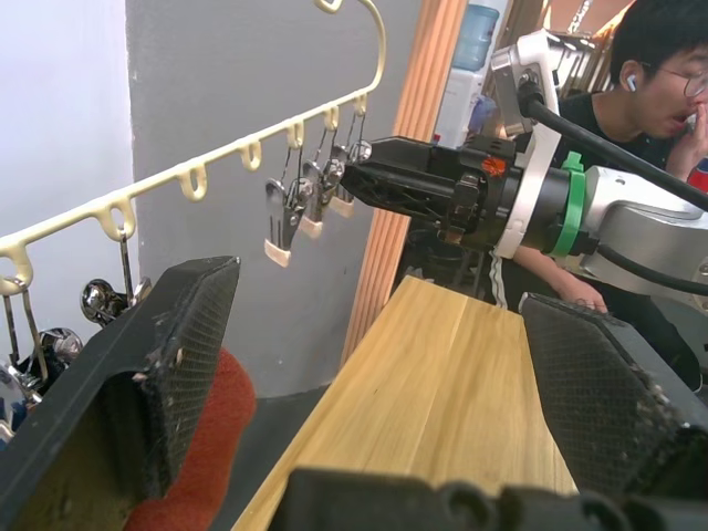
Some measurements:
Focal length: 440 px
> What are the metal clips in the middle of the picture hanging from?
The metal clips are hanging from a cream-coloured rail with loops along it.
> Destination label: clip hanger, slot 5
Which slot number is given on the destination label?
The destination label gives slot 5.
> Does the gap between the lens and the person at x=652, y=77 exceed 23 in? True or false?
True.
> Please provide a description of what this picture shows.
The picture shows a robot arm reaching toward metal clips on a cream-coloured hanging rail, with a wooden surface below, the dark jaws of another gripper in the foreground and a person wearing glasses in the background.
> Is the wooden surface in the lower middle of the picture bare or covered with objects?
The visible part of the wooden surface is bare.
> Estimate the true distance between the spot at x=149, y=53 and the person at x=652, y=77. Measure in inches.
33.4 in.
